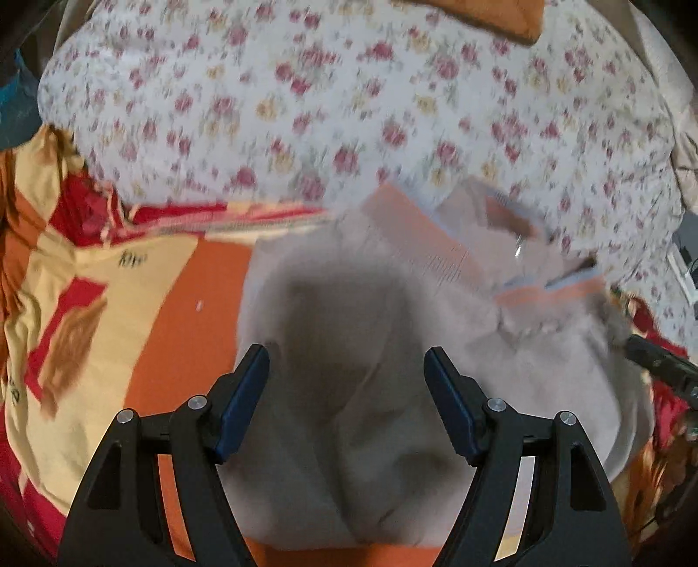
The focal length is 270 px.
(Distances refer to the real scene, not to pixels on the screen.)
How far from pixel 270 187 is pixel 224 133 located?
0.289 feet

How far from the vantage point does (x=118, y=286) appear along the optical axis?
0.196m

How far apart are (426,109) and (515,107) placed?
13.2 centimetres

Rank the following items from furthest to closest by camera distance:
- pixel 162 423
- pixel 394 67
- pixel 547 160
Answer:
pixel 547 160, pixel 394 67, pixel 162 423

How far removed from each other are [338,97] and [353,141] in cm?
5.4

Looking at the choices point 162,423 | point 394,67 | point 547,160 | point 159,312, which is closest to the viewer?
point 162,423

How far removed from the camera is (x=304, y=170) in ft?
0.868

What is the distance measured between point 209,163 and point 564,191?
46.0cm

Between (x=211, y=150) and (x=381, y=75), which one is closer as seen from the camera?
(x=381, y=75)

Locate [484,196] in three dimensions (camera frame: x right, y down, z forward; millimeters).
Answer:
(151, -98, 254)

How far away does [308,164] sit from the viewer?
0.860 ft

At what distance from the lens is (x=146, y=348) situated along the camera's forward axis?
163 mm

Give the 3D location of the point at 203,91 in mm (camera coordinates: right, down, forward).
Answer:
(-171, -236, 228)

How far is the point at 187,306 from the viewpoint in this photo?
0.653 ft

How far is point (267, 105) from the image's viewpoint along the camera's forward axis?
9.35 inches

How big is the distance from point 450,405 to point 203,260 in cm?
24.6

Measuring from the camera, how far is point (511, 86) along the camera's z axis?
0.724 feet

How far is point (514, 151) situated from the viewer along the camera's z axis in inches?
9.94

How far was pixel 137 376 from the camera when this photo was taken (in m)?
0.147

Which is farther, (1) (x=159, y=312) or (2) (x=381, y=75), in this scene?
(2) (x=381, y=75)

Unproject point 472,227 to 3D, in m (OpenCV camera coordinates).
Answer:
(0.134, -0.062, 0.258)

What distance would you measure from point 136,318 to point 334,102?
0.285m

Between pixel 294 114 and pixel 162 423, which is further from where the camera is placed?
pixel 294 114
